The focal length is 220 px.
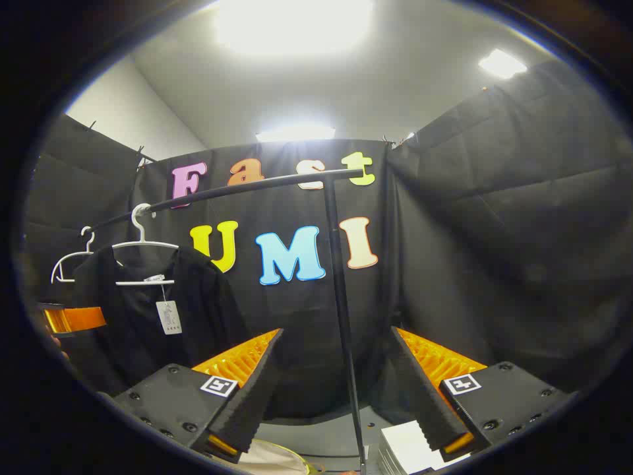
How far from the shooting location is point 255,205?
1142 millimetres

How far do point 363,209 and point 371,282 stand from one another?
1.445 feet

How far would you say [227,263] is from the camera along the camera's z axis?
104.4 centimetres

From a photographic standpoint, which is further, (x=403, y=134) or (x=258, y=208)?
(x=403, y=134)

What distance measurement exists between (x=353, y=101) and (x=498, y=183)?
259.4cm

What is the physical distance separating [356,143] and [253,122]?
222.8cm

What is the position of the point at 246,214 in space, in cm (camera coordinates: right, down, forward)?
(-39.5, -14.9, 112.9)

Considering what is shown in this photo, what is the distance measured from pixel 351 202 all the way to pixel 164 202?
94.4 centimetres

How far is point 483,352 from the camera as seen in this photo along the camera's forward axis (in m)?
0.486

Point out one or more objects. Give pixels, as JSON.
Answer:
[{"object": "garment", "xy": [138, 330]}]

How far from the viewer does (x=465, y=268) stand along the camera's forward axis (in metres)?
0.641

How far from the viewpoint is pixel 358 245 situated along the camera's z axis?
1.046 m

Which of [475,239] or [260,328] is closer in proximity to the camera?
[475,239]

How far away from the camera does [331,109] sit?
7.994 ft

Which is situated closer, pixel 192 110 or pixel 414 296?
pixel 414 296

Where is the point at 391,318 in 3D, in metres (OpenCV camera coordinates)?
(0.384, 0.482, 0.967)

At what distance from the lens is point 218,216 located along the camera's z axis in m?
1.118

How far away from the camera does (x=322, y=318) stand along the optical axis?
0.958 meters
